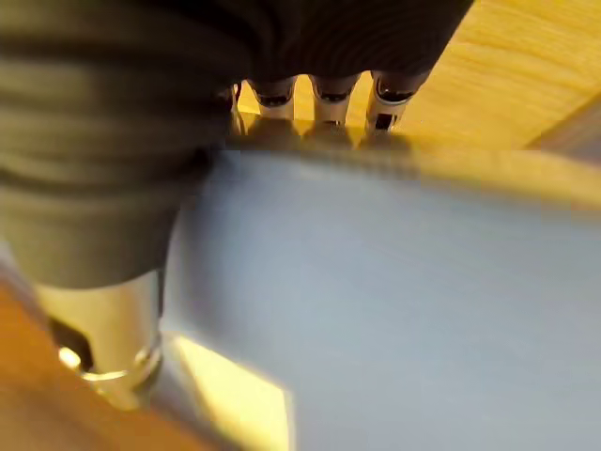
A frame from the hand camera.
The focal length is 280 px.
Input: distance from camera to the spot at pixel (130, 16)? Roughly is fine.
Output: Roughly 4 cm
Input: distance from camera to the spot at pixel (336, 101)? Roughly is fine.
Output: Roughly 14 cm
Input: distance from camera to the spot at pixel (299, 260)? Roughly is fine.
Output: Roughly 11 cm
Input: distance from camera to the spot at pixel (270, 148)? Roughly is fine.
Output: Roughly 9 cm
Input: distance from camera to the spot at pixel (344, 435)? Roughly is fine.
Output: Roughly 15 cm
Input: distance from camera to the spot at pixel (298, 250)? Roughly is fine.
Output: Roughly 11 cm
Input: For this image, determine the depth of the spot at pixel (281, 147). Roughly is fine.
Output: Roughly 9 cm
